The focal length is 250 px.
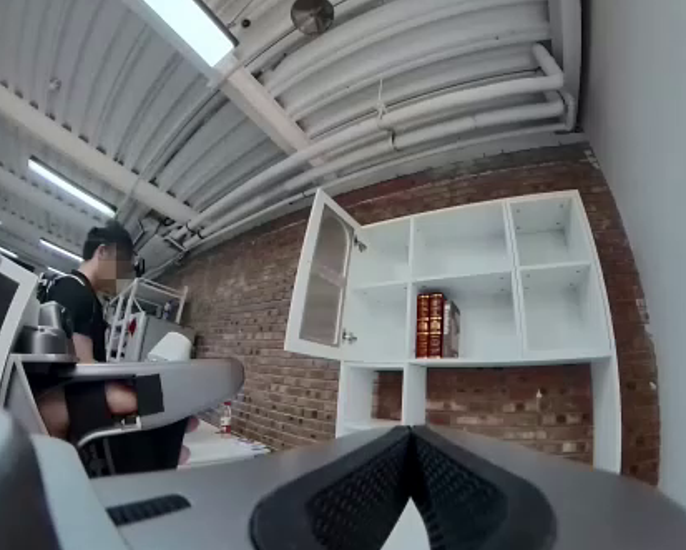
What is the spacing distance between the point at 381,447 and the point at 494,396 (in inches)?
41.17

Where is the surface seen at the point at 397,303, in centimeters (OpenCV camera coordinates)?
(26.2, 13.5, 119.1)

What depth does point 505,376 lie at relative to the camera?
0.83 m

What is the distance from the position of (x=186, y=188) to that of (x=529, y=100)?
329.0cm

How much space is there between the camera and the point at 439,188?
1451 millimetres

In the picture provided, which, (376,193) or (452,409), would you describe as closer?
(452,409)

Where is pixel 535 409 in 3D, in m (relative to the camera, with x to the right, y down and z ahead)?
(0.734, 0.527, 0.703)

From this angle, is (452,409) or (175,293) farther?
(175,293)

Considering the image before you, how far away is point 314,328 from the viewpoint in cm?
89.7

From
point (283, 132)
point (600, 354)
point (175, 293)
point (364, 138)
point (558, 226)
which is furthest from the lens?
point (175, 293)

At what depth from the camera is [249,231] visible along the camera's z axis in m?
2.69

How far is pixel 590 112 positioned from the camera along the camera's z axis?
0.84 metres

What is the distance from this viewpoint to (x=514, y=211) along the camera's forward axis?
859mm

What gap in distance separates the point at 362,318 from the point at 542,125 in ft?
4.71

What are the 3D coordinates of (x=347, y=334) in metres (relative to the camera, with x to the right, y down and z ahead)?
(0.016, 0.246, 1.031)

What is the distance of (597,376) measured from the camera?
53.4 centimetres

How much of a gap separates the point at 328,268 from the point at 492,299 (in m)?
0.71

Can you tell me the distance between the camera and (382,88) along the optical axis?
149.4cm

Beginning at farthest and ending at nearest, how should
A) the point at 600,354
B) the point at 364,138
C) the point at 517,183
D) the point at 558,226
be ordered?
the point at 364,138
the point at 517,183
the point at 558,226
the point at 600,354

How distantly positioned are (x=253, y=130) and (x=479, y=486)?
2.45 m

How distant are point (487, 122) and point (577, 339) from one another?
117.5 cm

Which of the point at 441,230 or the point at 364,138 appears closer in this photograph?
the point at 441,230

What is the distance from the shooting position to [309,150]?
64.19 inches
